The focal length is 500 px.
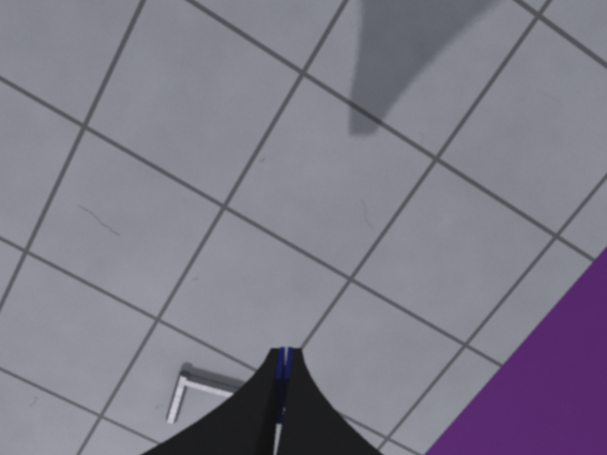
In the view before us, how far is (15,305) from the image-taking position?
21.4 cm

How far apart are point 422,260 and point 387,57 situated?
0.08 metres

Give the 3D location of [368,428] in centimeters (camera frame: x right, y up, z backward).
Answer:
(3.0, -9.3, -23.2)

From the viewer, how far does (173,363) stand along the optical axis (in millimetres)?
222

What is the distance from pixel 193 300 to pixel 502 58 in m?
0.15

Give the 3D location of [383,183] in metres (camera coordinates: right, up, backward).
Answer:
(0.031, 0.017, -0.192)

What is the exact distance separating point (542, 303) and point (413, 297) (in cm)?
5.4

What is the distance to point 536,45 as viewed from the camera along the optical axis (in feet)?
0.57

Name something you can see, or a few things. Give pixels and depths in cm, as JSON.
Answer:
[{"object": "hex key", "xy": [196, 383], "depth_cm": 22.0}]

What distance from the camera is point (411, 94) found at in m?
0.18

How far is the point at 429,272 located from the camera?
8.04 inches

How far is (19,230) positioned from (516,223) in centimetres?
19.9

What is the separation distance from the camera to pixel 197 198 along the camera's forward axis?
7.71 inches

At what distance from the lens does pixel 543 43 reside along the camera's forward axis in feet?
0.57

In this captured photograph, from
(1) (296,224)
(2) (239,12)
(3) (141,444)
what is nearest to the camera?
(2) (239,12)

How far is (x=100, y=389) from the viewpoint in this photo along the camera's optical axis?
0.23 metres

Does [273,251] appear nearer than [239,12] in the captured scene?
No
